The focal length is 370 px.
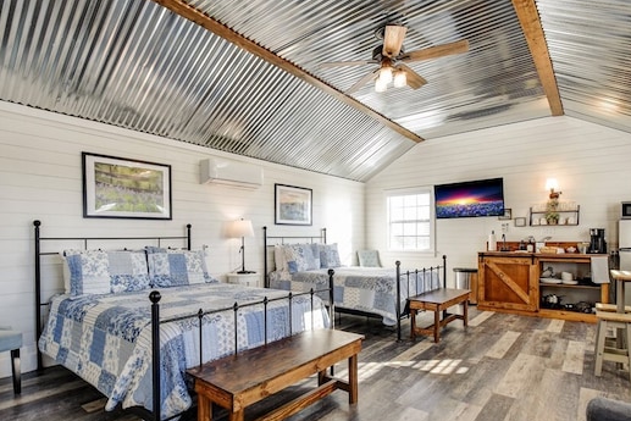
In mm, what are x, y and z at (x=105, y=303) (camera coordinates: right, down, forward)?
(-1797, 794, 3063)

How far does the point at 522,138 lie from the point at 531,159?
0.39 metres

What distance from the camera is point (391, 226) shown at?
8.12 metres

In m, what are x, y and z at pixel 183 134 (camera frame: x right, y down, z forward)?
(-1.75, -1.00, 4.87)

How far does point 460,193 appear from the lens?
716cm

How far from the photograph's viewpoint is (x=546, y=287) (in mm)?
6337

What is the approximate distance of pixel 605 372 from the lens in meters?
3.65

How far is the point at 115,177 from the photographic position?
13.8 ft

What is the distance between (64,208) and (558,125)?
7242 mm

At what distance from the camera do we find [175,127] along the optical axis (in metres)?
4.69

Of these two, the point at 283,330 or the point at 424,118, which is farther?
the point at 424,118

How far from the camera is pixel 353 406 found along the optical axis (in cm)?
288

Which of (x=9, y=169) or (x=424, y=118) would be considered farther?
(x=424, y=118)

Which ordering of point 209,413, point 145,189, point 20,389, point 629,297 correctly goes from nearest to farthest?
point 209,413
point 20,389
point 145,189
point 629,297

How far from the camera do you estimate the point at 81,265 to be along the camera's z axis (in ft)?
11.5

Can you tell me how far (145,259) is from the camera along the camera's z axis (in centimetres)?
399

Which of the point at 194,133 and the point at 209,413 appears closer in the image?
the point at 209,413

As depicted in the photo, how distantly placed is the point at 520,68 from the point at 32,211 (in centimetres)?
562

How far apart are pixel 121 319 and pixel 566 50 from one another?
474 centimetres

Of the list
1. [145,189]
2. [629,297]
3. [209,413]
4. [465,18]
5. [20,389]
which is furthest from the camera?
[629,297]

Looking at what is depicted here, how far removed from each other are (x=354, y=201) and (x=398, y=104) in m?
2.81

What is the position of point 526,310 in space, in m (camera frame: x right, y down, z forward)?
(3.31, 1.59, 6.07)

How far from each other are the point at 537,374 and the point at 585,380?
0.36 meters
